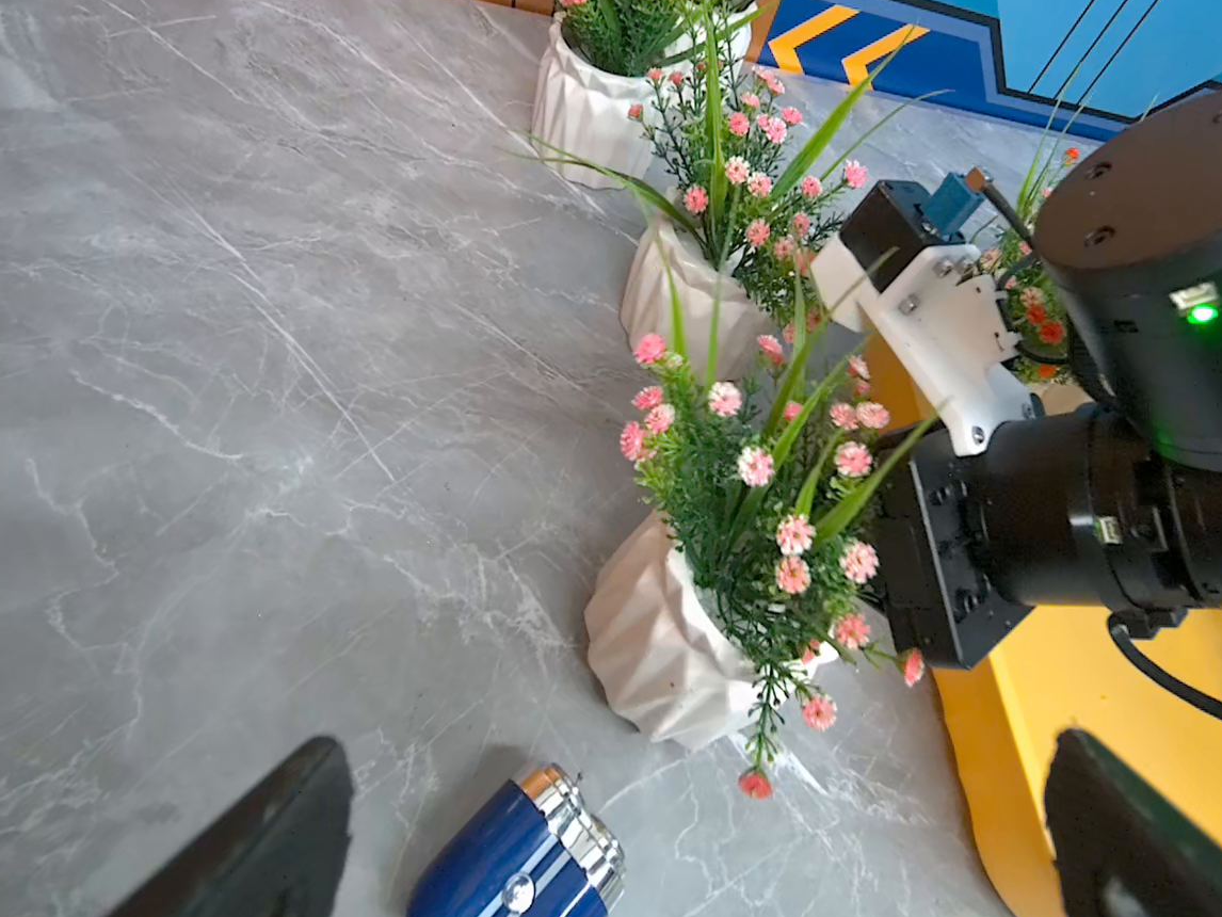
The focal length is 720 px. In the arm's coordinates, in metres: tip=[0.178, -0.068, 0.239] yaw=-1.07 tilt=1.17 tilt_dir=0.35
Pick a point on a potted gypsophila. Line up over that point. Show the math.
Potted gypsophila: pixel (721, 610)
Going straight down, the gripper lands at: (507, 900)
Gap right in the picture ≈ 0.054 m
Gap up in the picture ≈ 0.076 m
Picture right, in the arm's axes = (cos(yaw), sin(yaw)) = (cos(-1.07), sin(-1.07)) = (0.480, -0.877)
Picture up, in the arm's axes = (-sin(yaw), cos(yaw)) = (0.877, 0.480)
Move = gap right * picture right + gap up * picture up = 0.054 * (0.480, -0.877) + 0.076 * (0.877, 0.480) = (0.093, -0.011) m
Goal = tip + move = (0.178, -0.068) + (0.093, -0.011) = (0.271, -0.079) m
Length of the move = sqrt(0.093^2 + (-0.011)^2) = 0.094 m
Already lined up (within 0.02 m)? 0.094 >= 0.02, so no
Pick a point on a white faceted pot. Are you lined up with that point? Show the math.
White faceted pot: pixel (672, 673)
Going straight down, the gripper lands at: (507, 900)
Gap right in the picture ≈ 0.047 m
Gap up in the picture ≈ 0.065 m
Picture right, in the arm's axes = (cos(yaw), sin(yaw)) = (cos(-1.07), sin(-1.07)) = (0.480, -0.877)
Picture up, in the arm's axes = (-sin(yaw), cos(yaw)) = (0.877, 0.480)
Move = gap right * picture right + gap up * picture up = 0.047 * (0.480, -0.877) + 0.065 * (0.877, 0.480) = (0.080, -0.010) m
Goal = tip + move = (0.178, -0.068) + (0.080, -0.010) = (0.258, -0.078) m
Length of the move = sqrt(0.080^2 + (-0.010)^2) = 0.081 m
Lined up (within 0.02 m)? 0.081 >= 0.02, so no
